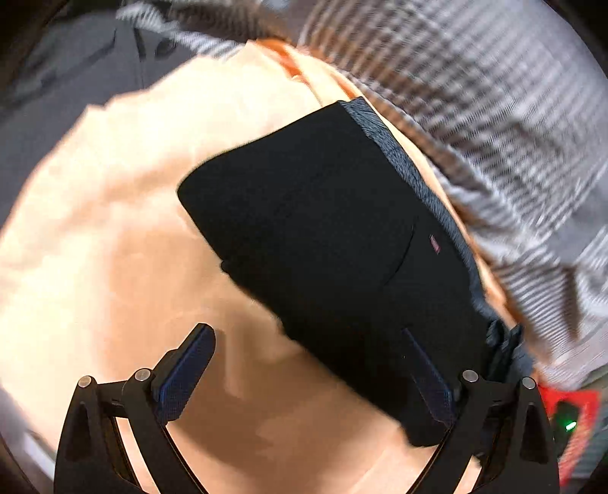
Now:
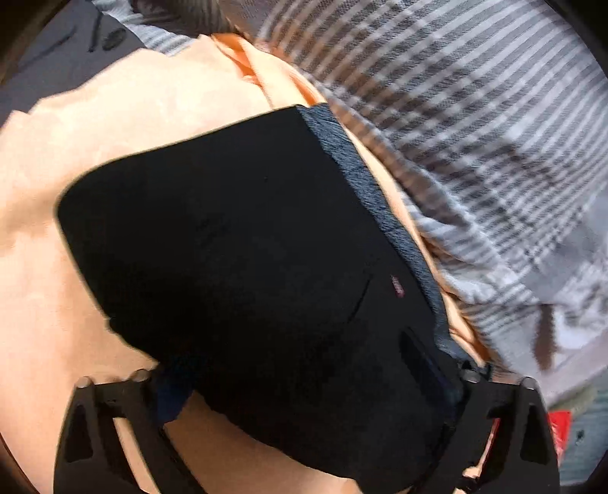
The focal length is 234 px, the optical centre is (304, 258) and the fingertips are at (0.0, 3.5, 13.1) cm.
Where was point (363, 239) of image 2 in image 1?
[406, 206]
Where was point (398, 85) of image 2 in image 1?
[421, 79]
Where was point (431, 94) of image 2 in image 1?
[449, 84]
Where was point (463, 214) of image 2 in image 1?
[485, 183]
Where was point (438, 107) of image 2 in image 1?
[456, 95]
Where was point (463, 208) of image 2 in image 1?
[485, 178]
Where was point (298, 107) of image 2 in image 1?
[340, 102]
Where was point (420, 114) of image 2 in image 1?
[441, 101]
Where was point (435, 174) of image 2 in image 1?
[459, 150]
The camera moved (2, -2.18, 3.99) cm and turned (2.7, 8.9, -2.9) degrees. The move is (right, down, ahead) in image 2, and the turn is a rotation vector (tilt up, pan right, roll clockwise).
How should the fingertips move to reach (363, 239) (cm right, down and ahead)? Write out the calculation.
Same point in image 1: (406, 206)
Lens distortion: too large to triangulate
Depth ≈ 18.9 cm
Right of the camera = (x - centre x) × depth / focal length = (363 - 304) × 18.9 / 234 = 4.8 cm
Down from the camera = (y - centre y) × depth / focal length = (239 - 258) × 18.9 / 234 = -1.5 cm
Offset = (right, down, depth) - fingertips = (4.8, -1.5, 18.9) - (0.0, 3.5, 13.1) = (4.8, -5.0, 5.8) cm
If I closed now, would that point be between the fingertips? no
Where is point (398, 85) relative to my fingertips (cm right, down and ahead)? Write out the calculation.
Same point in image 1: (421, 79)
Lens distortion: too large to triangulate
Depth ≈ 13.2 cm
Right of the camera ≈ 7.2 cm
Down from the camera ≈ -13.2 cm
Offset = (right, down, depth) - fingertips = (7.2, -13.2, 13.2) - (0.0, 3.5, 13.1) = (7.2, -16.7, 0.1) cm
If I closed now, would that point be between the fingertips? no
